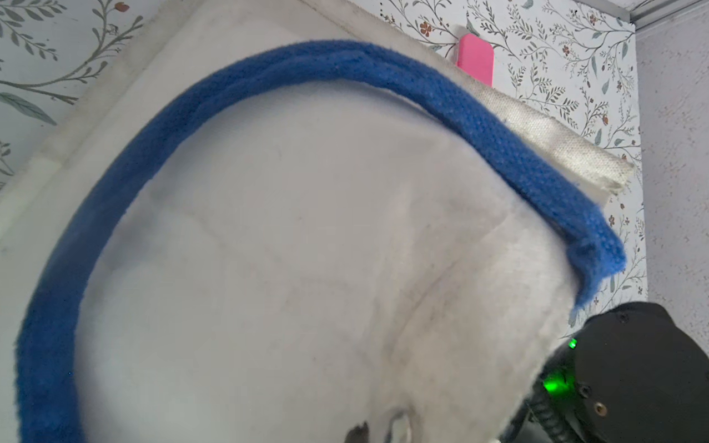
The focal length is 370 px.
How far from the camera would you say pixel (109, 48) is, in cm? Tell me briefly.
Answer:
It's about 29.5 cm away.
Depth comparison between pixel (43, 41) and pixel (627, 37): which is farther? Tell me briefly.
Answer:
It's pixel (627, 37).
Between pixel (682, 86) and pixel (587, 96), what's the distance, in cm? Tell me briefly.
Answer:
Somewhere around 25.2 cm.
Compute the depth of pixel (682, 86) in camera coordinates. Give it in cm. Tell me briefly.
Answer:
About 61.2 cm.
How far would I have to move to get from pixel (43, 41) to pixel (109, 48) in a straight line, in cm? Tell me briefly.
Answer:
Roughly 3.8 cm in a straight line.
